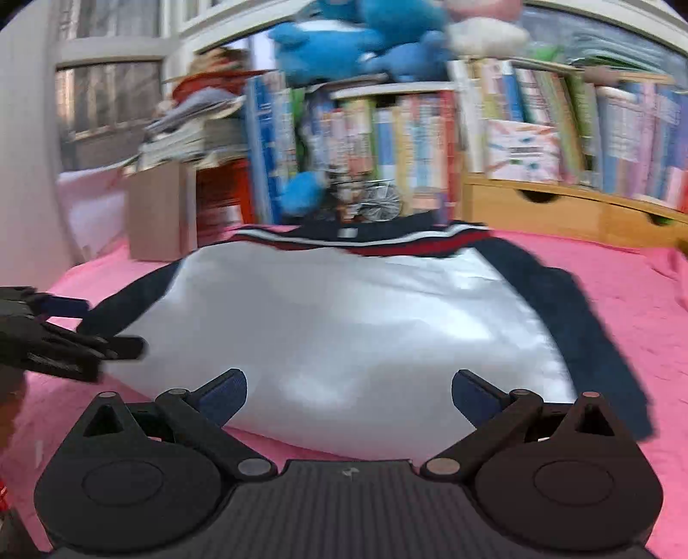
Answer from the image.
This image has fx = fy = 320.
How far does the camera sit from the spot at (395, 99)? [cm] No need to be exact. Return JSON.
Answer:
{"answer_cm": 45}
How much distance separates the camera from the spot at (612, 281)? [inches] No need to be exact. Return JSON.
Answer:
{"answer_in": 11}
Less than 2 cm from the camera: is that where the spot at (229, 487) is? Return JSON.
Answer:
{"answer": false}
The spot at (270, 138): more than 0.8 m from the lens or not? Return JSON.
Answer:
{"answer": false}
